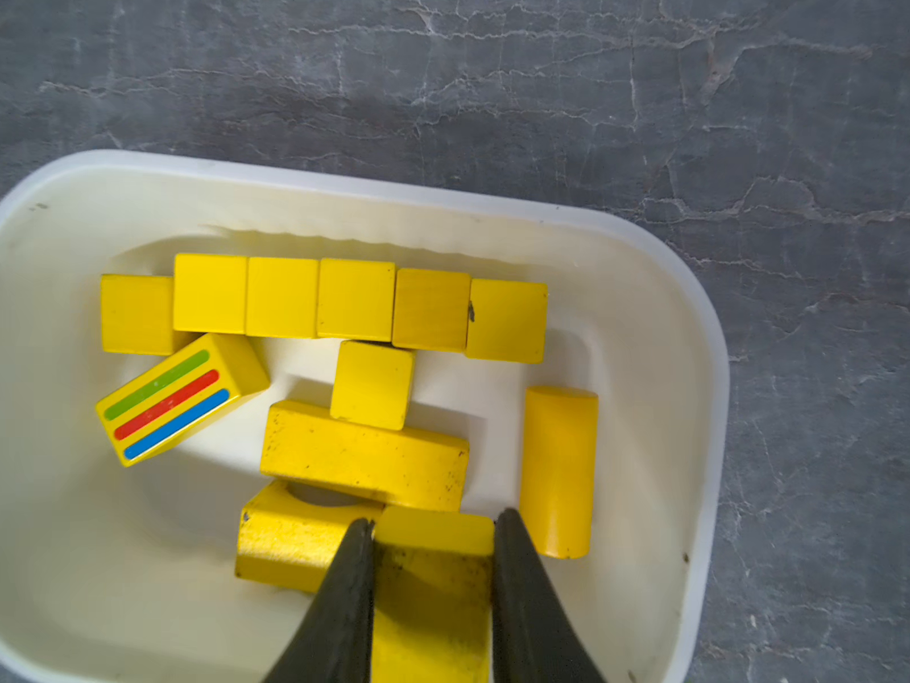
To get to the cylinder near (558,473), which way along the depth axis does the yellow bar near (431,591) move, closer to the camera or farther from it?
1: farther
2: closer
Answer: 1
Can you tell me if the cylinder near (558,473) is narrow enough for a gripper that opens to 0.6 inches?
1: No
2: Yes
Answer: 1
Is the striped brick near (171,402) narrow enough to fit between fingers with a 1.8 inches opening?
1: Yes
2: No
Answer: 1
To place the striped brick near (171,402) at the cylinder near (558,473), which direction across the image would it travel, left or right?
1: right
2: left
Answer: 1
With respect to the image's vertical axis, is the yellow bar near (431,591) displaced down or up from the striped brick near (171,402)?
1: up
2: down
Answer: 2
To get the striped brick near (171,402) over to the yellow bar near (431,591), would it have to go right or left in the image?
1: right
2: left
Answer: 1
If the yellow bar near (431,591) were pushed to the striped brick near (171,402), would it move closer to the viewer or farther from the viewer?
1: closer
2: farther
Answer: 2
